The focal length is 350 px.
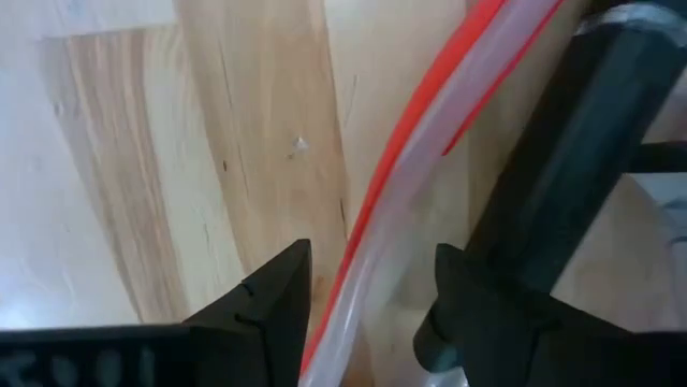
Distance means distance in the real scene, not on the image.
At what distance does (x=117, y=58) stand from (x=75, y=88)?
17mm

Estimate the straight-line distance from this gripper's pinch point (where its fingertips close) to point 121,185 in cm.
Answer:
9.5

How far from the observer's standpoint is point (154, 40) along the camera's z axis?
0.112 metres

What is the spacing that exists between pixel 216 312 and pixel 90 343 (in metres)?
0.029

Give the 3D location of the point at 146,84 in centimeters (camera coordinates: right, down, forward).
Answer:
(-6.7, -3.8, 11.5)

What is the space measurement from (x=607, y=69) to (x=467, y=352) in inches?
3.24

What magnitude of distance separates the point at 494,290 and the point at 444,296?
25mm

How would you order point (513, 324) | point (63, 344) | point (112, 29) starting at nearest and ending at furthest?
point (63, 344)
point (513, 324)
point (112, 29)

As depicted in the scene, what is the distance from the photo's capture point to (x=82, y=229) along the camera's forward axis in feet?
0.414

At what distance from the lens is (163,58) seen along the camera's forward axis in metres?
0.113

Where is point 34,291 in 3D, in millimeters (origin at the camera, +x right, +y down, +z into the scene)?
(-118, 36, 130)

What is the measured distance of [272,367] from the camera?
0.066m

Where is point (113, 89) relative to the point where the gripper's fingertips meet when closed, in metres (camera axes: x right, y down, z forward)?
(-0.088, -0.055, 0.005)

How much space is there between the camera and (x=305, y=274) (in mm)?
90

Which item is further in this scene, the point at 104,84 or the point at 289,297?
the point at 104,84

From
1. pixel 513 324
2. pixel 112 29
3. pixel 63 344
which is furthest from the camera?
pixel 112 29

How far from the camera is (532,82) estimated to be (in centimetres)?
11.1

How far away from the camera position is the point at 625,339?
0.044 m

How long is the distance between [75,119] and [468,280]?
0.436ft

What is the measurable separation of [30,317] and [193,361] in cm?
14.5

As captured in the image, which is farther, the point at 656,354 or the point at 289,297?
the point at 289,297

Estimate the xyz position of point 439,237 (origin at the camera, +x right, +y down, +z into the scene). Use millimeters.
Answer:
(34, 15, 127)

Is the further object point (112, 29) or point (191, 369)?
point (112, 29)

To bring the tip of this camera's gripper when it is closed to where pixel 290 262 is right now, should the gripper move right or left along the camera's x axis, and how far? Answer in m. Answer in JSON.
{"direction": "left", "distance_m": 0.024}

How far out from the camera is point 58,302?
13.2 cm

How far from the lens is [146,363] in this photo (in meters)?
0.036
